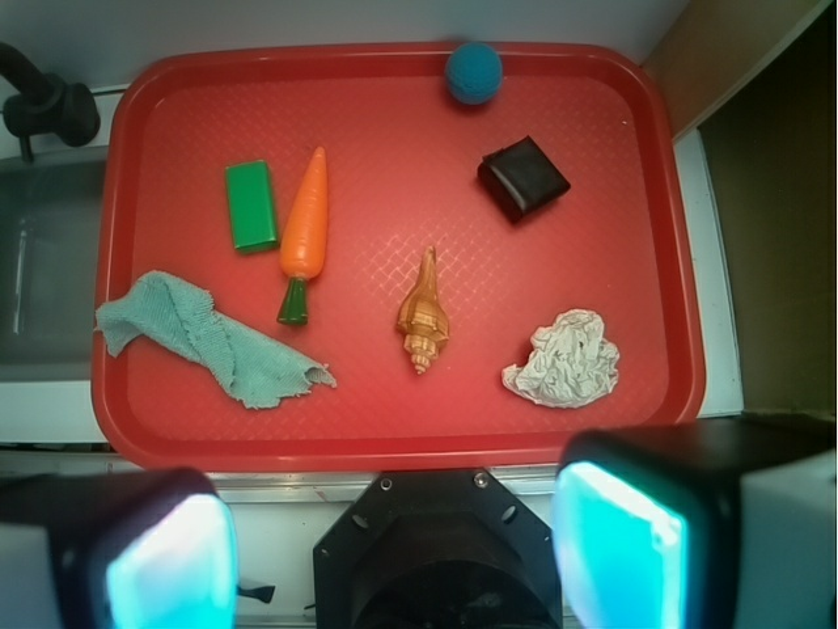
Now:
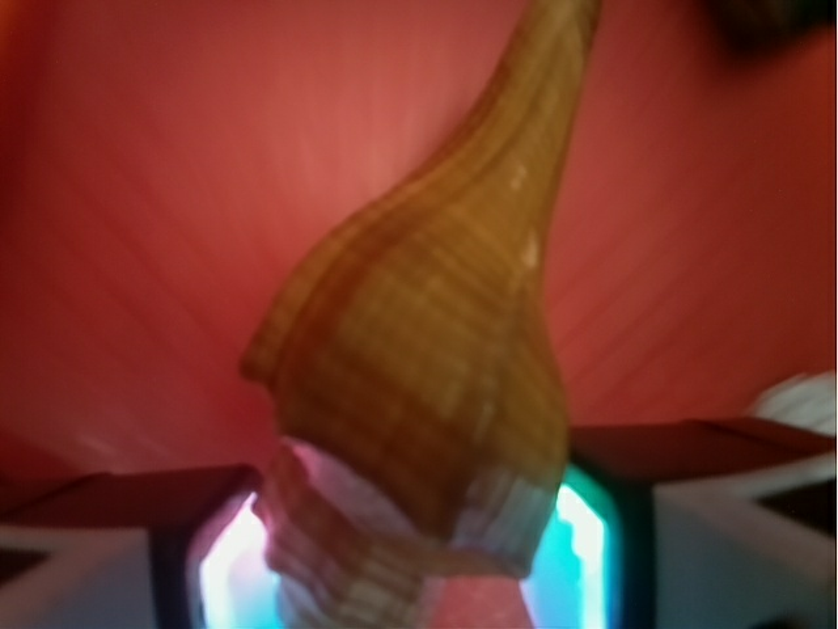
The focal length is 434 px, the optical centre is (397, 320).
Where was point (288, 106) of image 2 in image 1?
[392, 244]
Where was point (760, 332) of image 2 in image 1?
[552, 294]
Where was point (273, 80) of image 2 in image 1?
[388, 238]
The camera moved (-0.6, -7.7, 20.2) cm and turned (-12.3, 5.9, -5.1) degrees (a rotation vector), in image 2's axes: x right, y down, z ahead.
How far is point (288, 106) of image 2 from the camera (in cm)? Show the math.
In image 1: (392, 244)
Lens distortion: small
Without the rotation = (392, 244) rotated by (12.3, -5.9, 5.1) degrees = (357, 140)
Disparity in x = 357 - 288 = 69 px
Pixels from centre = 357 - 397 = -40 px
Depth = (focal length · move right - pixels from centre · move ahead) / disparity = (434 · (-0.6) - (-40) · 20.2) / 69 = (-260.4 - (-808)) / 69 = 547.6 / 69 = 7.9 cm
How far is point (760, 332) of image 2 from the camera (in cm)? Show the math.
In image 1: (552, 294)
Lens distortion: too large to triangulate
Depth ≈ 9.7 cm
